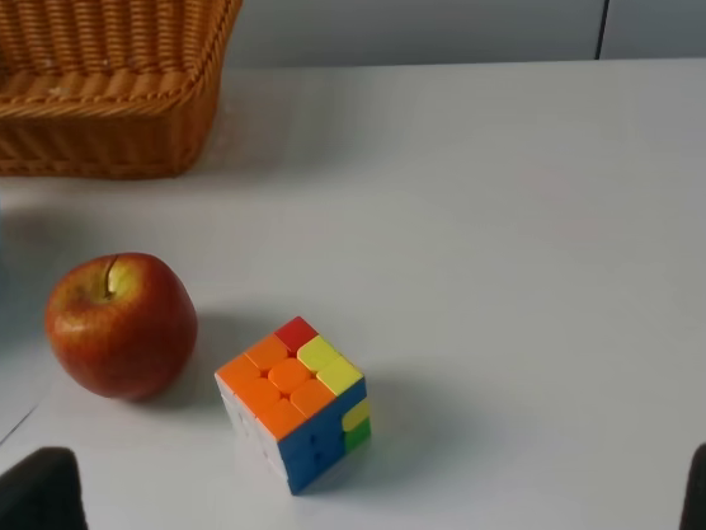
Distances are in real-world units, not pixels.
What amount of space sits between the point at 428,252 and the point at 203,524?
0.220m

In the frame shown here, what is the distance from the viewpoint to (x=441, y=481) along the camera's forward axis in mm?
393

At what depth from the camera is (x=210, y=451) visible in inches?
16.39

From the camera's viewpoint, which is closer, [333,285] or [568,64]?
[333,285]

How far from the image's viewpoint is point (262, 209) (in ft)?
1.793

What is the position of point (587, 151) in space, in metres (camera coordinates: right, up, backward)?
(0.170, 0.082, -0.559)

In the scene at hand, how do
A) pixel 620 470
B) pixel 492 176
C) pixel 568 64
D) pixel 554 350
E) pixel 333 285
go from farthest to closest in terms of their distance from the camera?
pixel 568 64 → pixel 492 176 → pixel 333 285 → pixel 554 350 → pixel 620 470

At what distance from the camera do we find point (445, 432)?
0.412 m

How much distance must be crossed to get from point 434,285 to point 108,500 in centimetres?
22.6

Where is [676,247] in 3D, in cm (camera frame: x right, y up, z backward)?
(20.4, 1.1, -48.9)

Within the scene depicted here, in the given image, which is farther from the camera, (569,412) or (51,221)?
(51,221)

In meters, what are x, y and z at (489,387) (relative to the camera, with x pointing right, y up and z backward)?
(0.077, -0.069, -0.429)

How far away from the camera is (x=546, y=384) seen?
0.428 m

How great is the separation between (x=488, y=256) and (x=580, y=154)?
122 mm

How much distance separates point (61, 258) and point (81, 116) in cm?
9.9

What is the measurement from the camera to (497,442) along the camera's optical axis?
40.5 cm

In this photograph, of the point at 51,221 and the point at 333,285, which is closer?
the point at 333,285

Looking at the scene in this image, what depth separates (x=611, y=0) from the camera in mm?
657

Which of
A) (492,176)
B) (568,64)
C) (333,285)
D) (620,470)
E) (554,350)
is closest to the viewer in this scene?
(620,470)

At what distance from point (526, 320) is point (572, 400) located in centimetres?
5.9

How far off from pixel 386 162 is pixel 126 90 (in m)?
0.245

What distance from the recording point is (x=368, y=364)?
447 mm

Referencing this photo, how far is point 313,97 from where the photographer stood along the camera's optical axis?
0.634 m
